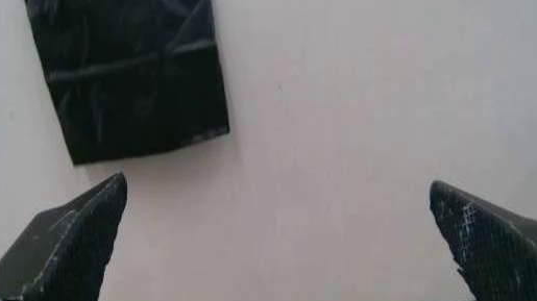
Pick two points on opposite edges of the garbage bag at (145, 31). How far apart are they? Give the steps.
True size ≈ 29.4 cm
Endpoints: (38, 48), (212, 22)
Apparent size = √((212 − 38)² + (48 − 22)²) = 176 px
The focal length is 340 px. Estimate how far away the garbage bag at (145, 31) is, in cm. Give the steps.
Distance = focal length × true size ÷ apparent size = 340 × 29.4 ÷ 176 = 56.8 cm
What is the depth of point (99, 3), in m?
0.523
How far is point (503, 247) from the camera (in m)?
0.086
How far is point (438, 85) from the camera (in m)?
0.565
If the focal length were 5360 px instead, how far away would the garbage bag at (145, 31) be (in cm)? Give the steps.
Distance = focal length × true size ÷ apparent size = 5360 × 29.4 ÷ 176 = 895.4 cm
